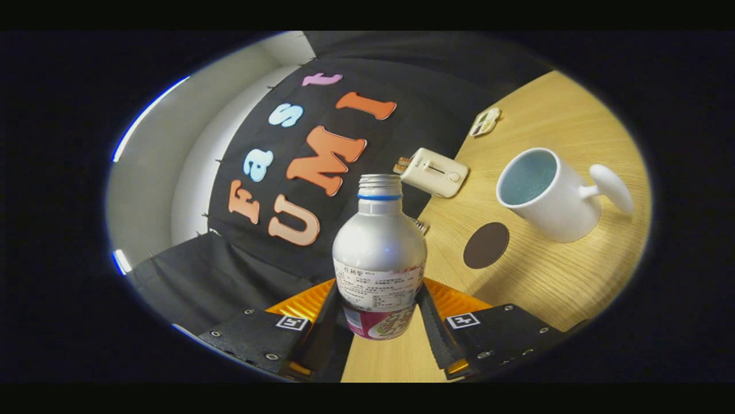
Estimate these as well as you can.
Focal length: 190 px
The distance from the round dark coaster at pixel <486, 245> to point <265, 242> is forty-four inches.
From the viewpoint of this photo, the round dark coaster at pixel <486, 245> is ten inches away.
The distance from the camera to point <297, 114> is thirty-one inches.
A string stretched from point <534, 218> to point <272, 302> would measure forty-seven inches.
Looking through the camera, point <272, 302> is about thirty-five inches away.
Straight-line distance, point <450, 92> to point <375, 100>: fifteen inches.
